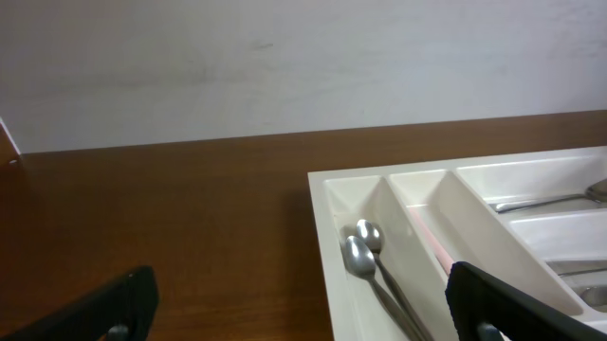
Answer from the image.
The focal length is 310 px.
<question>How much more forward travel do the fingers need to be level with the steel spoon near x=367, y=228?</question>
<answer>Still 19.7 cm.</answer>
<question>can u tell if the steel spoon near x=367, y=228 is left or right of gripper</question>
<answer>From what I can see, right.</answer>
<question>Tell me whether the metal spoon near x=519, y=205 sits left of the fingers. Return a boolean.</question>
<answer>False</answer>
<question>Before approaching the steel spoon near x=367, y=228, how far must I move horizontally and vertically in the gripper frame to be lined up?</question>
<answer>The alignment correction needed for the steel spoon near x=367, y=228 in the end effector's frame is 6.8 cm to the right and 12.7 cm down.</answer>
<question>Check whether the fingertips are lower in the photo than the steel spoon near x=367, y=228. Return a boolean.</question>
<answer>True.</answer>
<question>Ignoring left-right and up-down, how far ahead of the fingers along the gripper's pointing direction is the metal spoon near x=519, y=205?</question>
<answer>Approximately 25.4 cm.</answer>
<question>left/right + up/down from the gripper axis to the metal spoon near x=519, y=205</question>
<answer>It's 26.9 cm to the right and 13.4 cm down in the gripper's frame.</answer>
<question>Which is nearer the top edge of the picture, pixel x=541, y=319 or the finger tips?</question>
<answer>The finger tips are nearer the top of the picture than pixel x=541, y=319.</answer>
